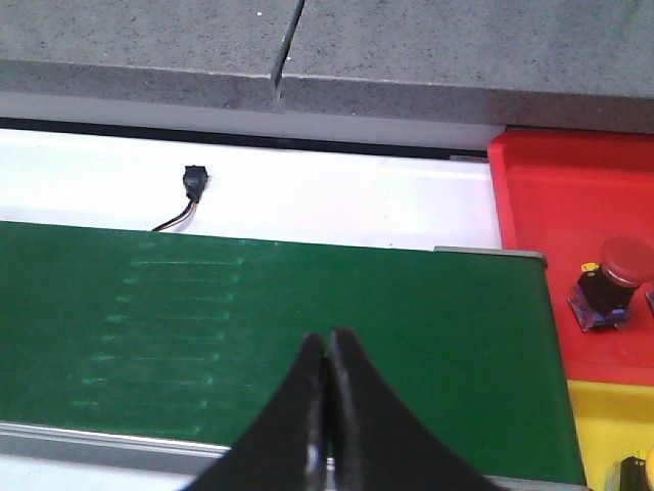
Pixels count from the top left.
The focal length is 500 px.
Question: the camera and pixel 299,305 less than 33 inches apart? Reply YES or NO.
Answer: YES.

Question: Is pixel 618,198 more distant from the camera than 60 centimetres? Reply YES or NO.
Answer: NO.

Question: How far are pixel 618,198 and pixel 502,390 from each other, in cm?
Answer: My estimate is 27.8 centimetres.

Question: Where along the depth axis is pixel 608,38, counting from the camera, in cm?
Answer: Looks like 48.8 centimetres.

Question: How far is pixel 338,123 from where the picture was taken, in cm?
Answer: Approximately 50.7 centimetres.

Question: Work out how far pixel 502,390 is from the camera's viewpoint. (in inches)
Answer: 11.8 inches, roughly.

